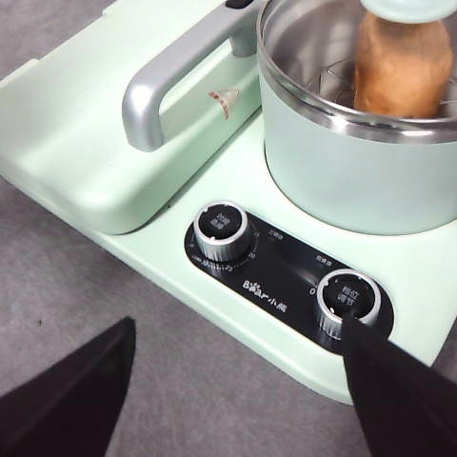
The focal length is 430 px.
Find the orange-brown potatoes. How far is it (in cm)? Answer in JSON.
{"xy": [400, 62], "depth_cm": 23.4}
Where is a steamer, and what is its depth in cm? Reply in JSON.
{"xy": [371, 182], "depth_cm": 22.6}
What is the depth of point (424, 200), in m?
0.234
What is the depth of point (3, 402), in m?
0.079
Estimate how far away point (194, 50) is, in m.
0.270
